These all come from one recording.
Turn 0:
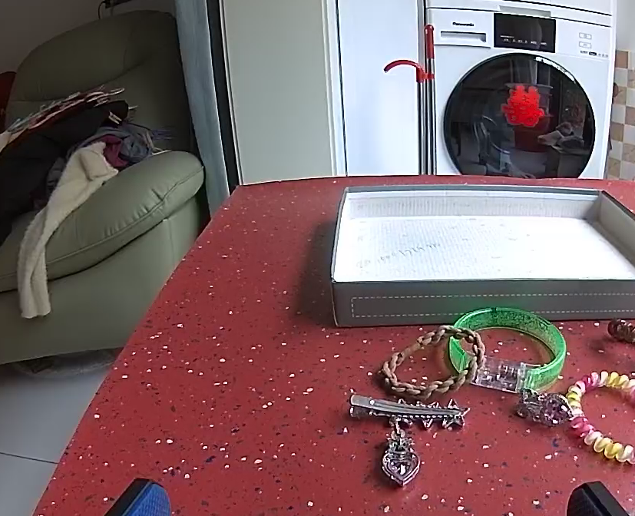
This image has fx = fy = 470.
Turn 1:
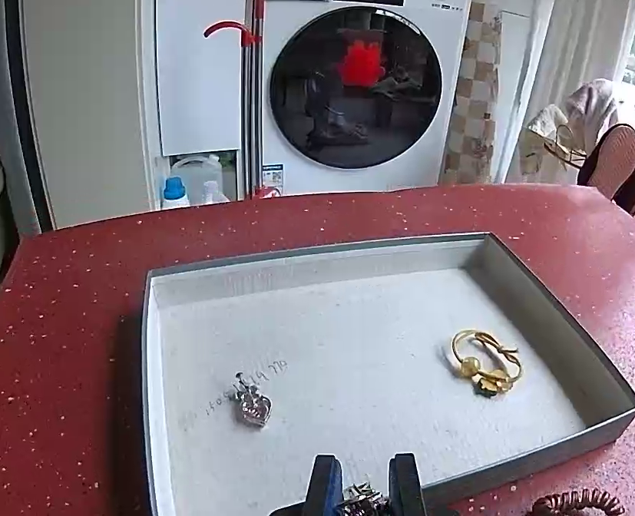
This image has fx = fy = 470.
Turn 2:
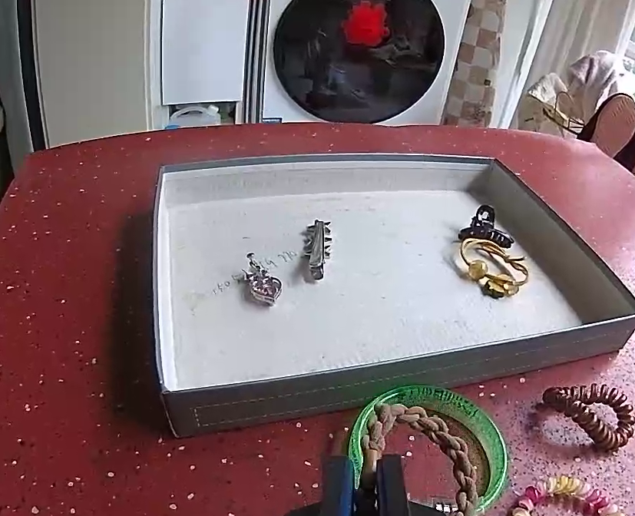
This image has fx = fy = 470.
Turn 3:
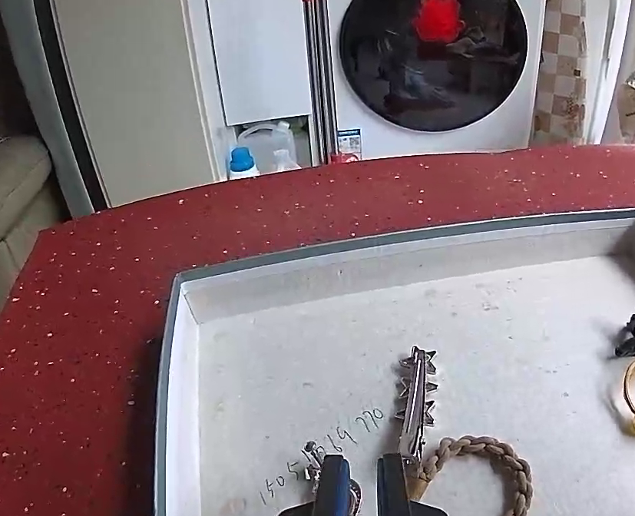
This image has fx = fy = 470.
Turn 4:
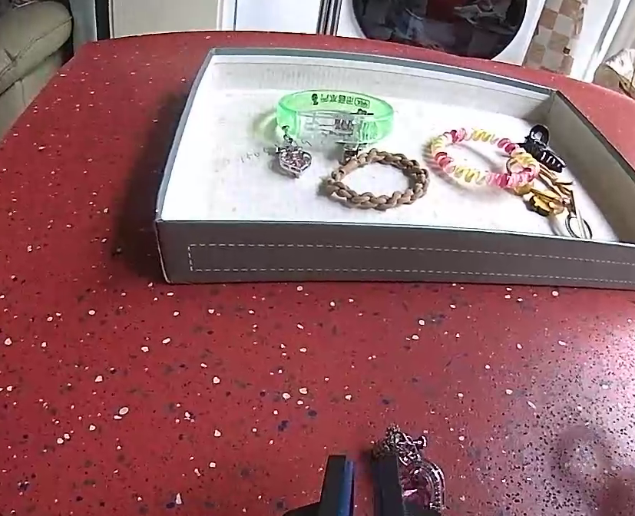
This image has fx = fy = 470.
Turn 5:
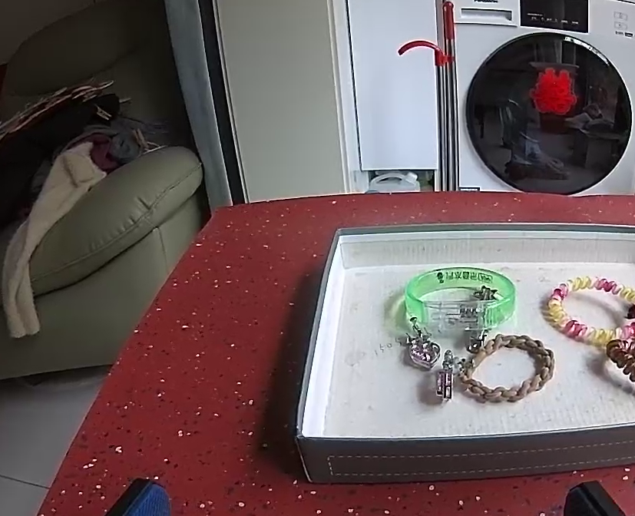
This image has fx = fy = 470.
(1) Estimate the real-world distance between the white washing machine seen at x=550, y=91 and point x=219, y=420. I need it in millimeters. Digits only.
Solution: 1257
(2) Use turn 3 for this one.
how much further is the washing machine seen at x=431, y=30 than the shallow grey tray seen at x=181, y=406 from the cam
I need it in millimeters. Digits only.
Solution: 886
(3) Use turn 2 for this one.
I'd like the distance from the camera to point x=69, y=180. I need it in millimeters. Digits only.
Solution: 401
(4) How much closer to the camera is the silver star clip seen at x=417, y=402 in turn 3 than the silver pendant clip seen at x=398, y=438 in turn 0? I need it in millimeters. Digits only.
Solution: 30
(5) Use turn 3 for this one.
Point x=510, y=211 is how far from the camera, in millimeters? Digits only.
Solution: 320
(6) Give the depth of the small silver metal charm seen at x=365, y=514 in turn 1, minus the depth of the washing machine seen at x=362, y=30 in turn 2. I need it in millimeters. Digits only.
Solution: -1128
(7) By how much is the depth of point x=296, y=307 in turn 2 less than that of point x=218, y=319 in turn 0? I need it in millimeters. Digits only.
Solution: 84
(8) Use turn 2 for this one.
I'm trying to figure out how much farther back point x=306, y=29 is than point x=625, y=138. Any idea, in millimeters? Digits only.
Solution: 298
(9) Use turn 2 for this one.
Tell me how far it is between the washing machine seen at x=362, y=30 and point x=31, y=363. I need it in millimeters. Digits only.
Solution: 1252
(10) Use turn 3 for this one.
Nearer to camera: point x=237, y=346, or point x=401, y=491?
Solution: point x=401, y=491
